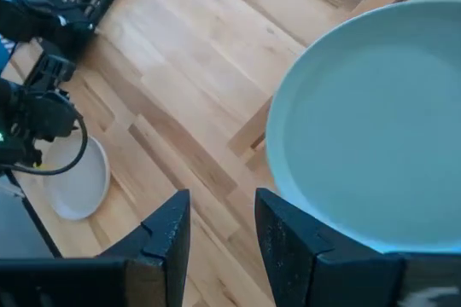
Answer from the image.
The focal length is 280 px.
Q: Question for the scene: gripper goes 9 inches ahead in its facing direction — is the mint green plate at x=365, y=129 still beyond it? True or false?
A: false
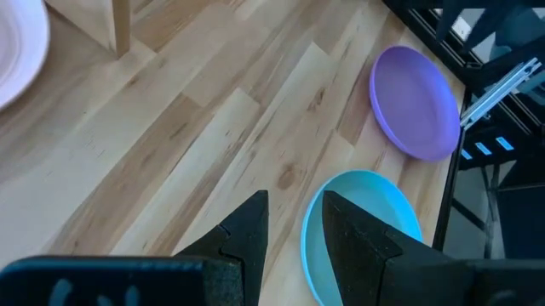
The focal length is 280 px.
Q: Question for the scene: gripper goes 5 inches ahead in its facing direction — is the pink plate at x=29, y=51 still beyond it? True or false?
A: true
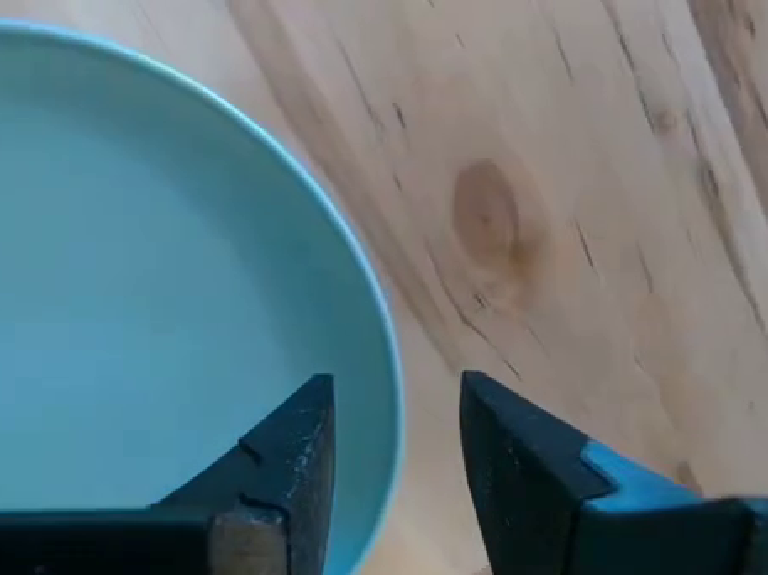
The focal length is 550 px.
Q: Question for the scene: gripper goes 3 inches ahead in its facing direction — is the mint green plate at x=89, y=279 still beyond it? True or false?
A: false
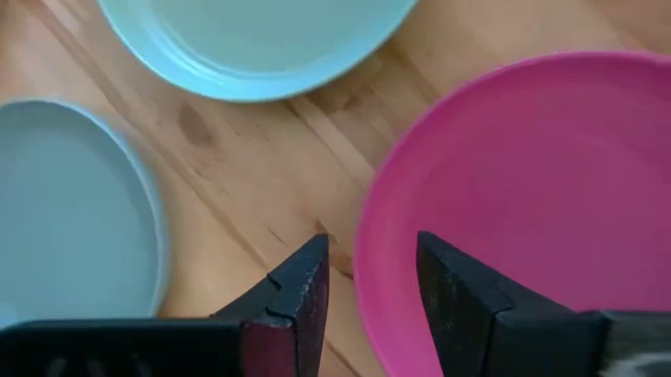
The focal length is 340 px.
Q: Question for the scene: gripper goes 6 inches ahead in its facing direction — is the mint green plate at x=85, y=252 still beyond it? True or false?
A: false
